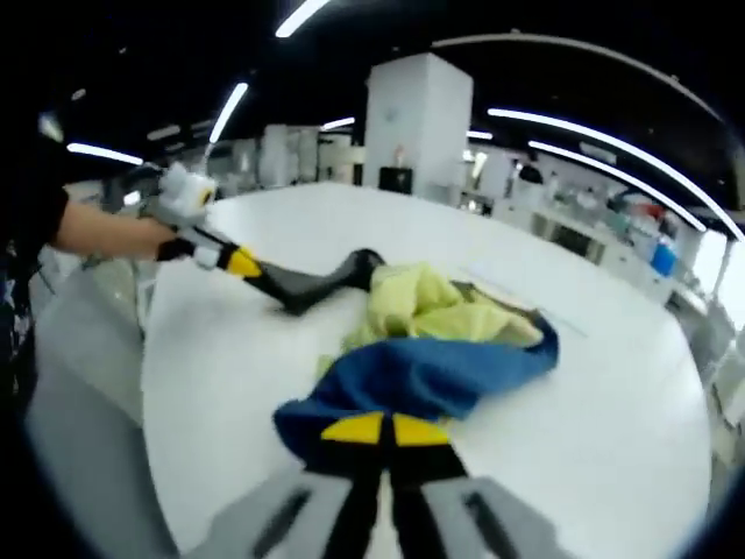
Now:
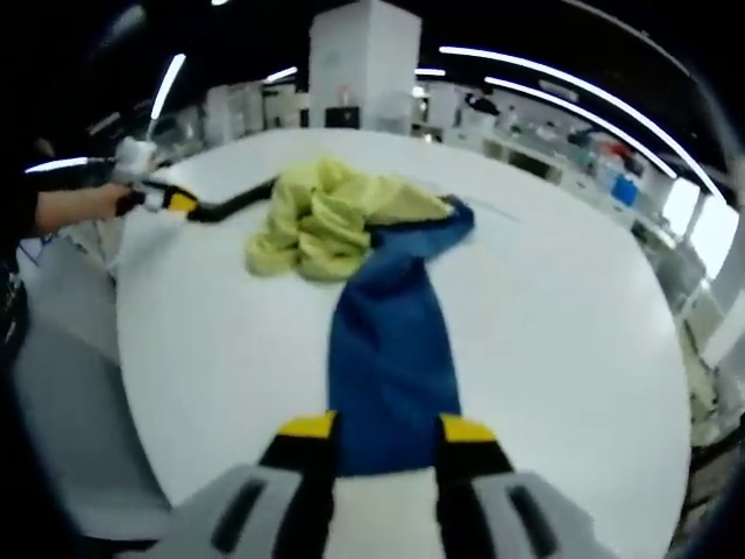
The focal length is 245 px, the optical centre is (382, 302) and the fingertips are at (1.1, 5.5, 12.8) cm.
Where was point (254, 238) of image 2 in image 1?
[334, 347]
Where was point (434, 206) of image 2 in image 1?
[528, 336]
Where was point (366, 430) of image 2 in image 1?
out of view
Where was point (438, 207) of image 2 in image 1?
[531, 337]
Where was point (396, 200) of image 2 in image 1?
[498, 334]
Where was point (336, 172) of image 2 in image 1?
[433, 292]
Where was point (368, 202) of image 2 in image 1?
[476, 339]
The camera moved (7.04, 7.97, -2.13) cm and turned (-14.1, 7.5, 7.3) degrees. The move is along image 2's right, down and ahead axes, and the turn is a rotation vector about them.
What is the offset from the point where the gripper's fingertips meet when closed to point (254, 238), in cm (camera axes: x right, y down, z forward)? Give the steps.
Match in image 1: (334, 347)
Lens distortion: too large to triangulate
Estimated depth ≈ 24.7 cm
Right of the camera ≈ -14.7 cm
Down from the camera ≈ -7.4 cm
Offset = (right, down, depth) - fingertips = (-14.7, -7.4, 24.7) - (1.1, 5.5, 12.8) = (-15.8, -12.9, 11.9) cm
Is that point where the fingertips would close? no
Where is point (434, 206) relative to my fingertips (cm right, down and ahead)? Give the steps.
Match in image 1: (528, 336)
Lens distortion: too large to triangulate
Estimated depth ≈ 29.3 cm
Right of the camera ≈ 6.7 cm
Down from the camera ≈ -12.3 cm
Offset = (right, down, depth) - fingertips = (6.7, -12.3, 29.3) - (1.1, 5.5, 12.8) = (5.6, -17.8, 16.5) cm
Is that point where the fingertips would close? no
